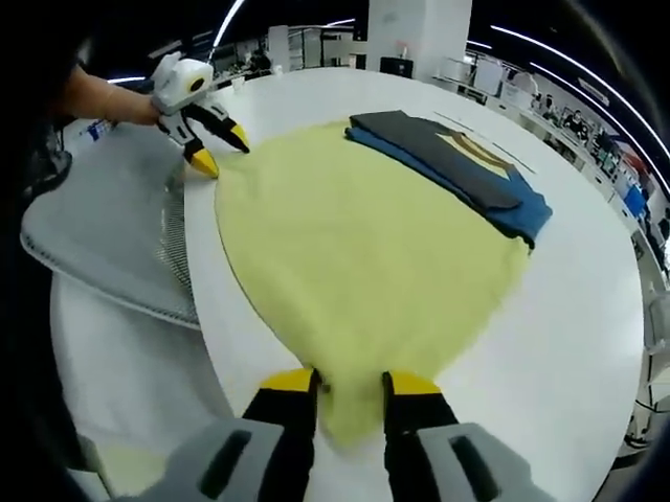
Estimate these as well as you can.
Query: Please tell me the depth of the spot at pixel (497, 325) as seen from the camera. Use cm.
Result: 13.3 cm.
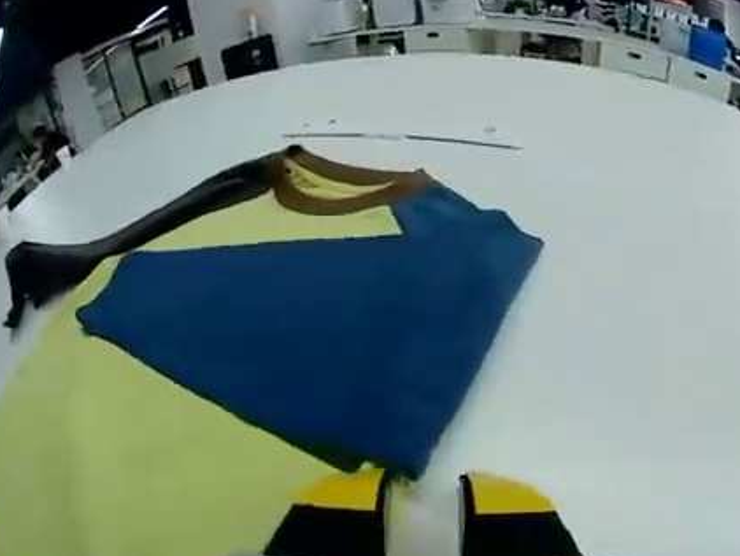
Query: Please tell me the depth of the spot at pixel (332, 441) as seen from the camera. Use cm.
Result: 13.5 cm.
